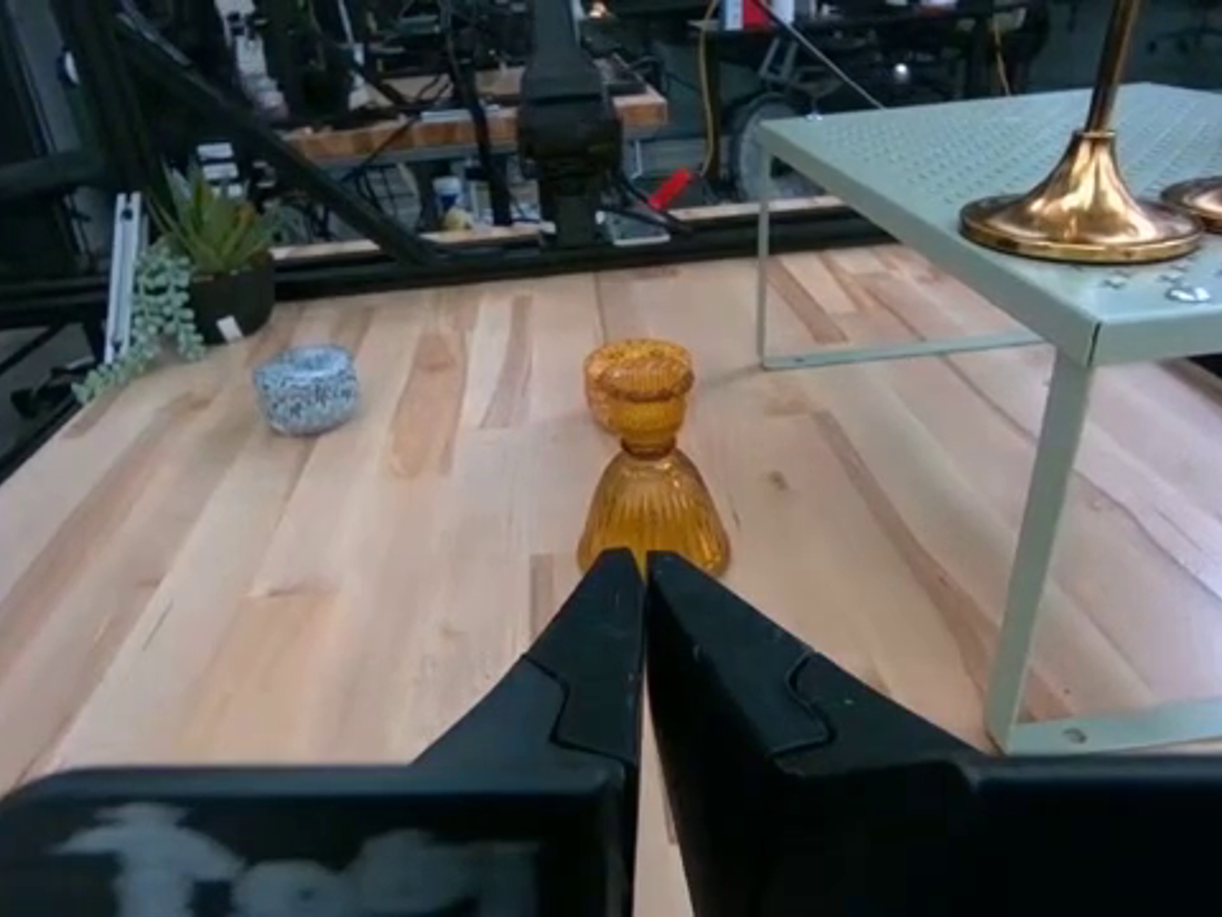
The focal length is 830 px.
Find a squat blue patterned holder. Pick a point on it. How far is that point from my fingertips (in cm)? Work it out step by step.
Where the fingertips would meet: pixel (659, 601), depth ≈ 10.9 cm
Squat blue patterned holder: pixel (306, 383), depth ≈ 51.1 cm
Forward = object depth - fingertip depth = 51.1 - 10.9 = 40.2 cm
Right of the fingertips ≈ -17.8 cm
Down from the fingertips ≈ -6.6 cm
Total distance = sqrt(forward^2 + right^2 + down^2) = sqrt(40.2^2 + (-17.8)^2 + (-6.6)^2) = 44.5 cm
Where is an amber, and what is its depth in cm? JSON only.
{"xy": [650, 513], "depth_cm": 36.9}
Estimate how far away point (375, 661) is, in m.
0.341
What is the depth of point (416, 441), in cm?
50.1
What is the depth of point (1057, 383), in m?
0.218
